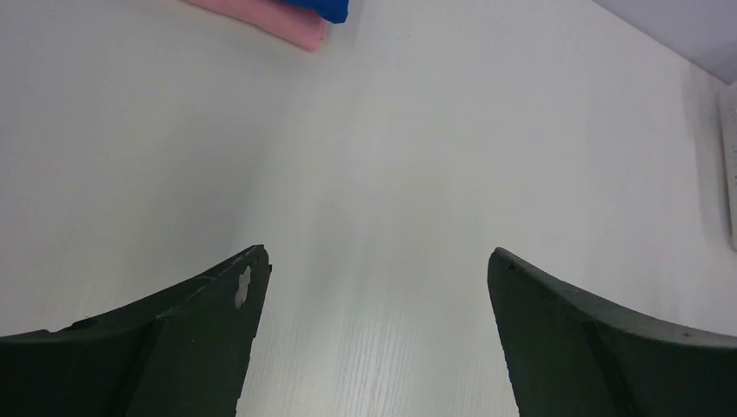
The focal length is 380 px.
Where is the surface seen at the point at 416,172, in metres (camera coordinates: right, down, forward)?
(0.041, -0.035, 0.368)

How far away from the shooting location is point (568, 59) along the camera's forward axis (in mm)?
491

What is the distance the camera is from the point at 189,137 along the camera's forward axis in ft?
0.97

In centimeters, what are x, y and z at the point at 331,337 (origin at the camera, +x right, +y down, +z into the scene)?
(-3.5, 10.5, 30.6)

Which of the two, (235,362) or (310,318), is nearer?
(235,362)

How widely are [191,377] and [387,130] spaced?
0.30 metres

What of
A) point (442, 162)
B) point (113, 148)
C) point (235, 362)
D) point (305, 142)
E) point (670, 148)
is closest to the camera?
point (235, 362)

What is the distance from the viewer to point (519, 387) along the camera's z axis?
0.12 meters

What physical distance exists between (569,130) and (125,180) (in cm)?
47.2

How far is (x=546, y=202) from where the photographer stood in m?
0.42

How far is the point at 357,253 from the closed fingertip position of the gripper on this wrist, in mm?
181

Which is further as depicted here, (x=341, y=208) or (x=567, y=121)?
(x=567, y=121)

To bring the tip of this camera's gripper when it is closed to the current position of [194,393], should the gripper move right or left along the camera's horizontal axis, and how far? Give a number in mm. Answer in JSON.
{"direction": "left", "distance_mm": 44}

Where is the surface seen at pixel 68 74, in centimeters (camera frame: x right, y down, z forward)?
(-22.6, -9.9, 27.4)

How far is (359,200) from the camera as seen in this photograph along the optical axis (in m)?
0.34

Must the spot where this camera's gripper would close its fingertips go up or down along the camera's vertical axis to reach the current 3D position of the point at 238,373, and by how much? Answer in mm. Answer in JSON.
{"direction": "down", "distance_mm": 34}

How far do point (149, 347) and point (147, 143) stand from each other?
259 mm

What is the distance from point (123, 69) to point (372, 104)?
208mm

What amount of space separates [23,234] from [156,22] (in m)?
0.19

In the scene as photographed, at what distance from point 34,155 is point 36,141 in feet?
0.03

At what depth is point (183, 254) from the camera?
278 mm

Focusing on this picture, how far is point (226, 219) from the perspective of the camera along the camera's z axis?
0.966 ft

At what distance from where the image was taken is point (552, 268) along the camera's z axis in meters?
0.41

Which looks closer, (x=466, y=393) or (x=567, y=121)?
(x=466, y=393)

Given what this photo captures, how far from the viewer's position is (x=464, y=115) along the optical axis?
40.5cm

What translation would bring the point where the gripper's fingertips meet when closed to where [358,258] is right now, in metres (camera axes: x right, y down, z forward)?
(-0.014, 0.024, 0.179)

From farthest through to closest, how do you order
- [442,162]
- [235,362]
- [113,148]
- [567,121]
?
[567,121]
[442,162]
[113,148]
[235,362]
